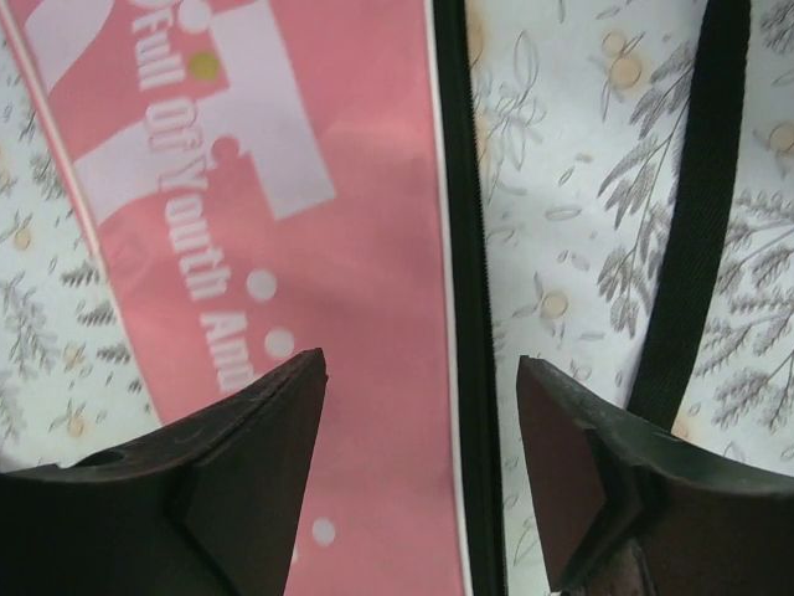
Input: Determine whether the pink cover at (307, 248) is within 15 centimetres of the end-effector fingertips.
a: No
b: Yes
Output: b: Yes
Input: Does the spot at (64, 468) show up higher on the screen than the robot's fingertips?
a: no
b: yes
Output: a: no
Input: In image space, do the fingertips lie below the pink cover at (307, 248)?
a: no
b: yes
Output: b: yes
